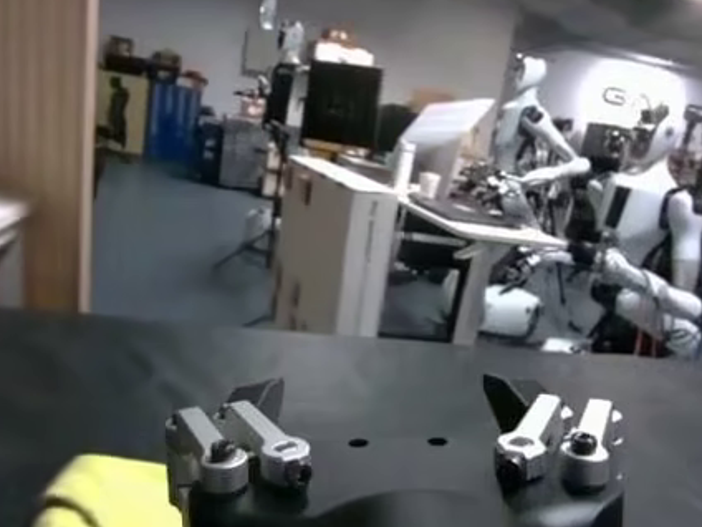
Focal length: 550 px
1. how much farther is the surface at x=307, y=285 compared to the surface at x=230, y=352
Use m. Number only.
1.0
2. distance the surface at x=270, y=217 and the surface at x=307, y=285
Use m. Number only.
2.5
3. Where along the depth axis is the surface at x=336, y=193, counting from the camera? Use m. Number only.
1.3
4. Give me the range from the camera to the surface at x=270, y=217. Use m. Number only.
4.0
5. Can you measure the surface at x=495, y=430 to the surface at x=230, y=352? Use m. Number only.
0.3
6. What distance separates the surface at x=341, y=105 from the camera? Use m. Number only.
2.2
